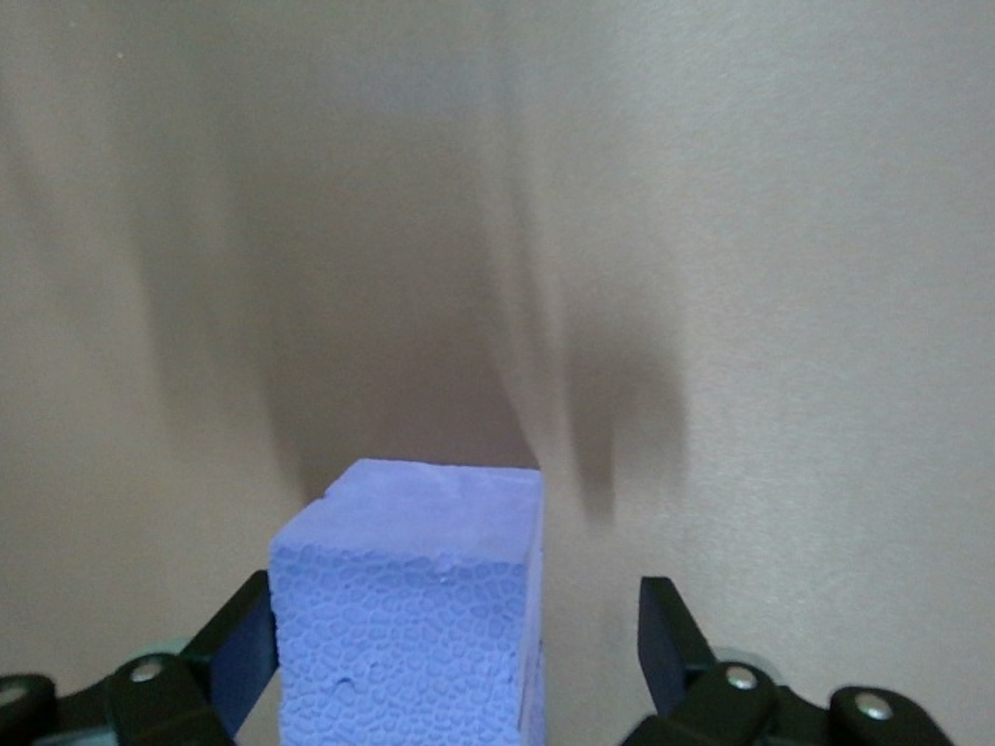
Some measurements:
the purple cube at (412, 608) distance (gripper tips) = 42 mm.
